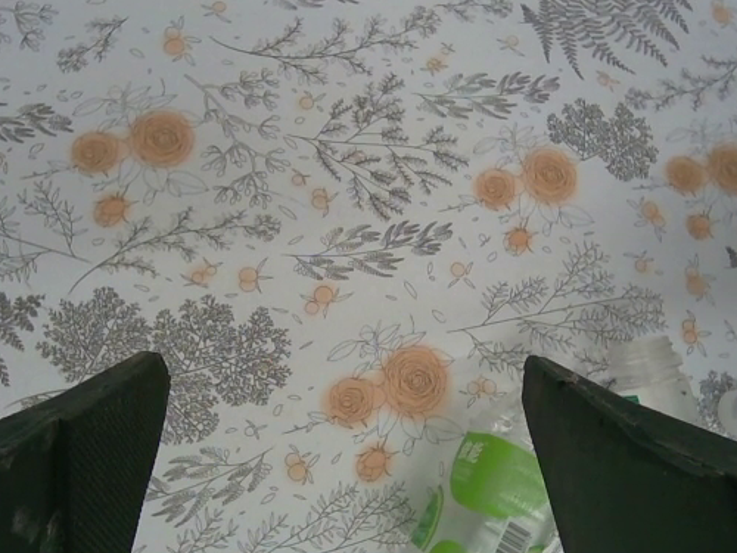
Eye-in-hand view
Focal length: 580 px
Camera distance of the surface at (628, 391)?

approximately 14.8 inches

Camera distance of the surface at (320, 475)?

approximately 13.3 inches

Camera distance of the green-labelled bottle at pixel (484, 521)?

approximately 11.6 inches

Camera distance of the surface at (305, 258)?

approximately 14.3 inches

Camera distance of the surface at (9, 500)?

approximately 3.0 inches

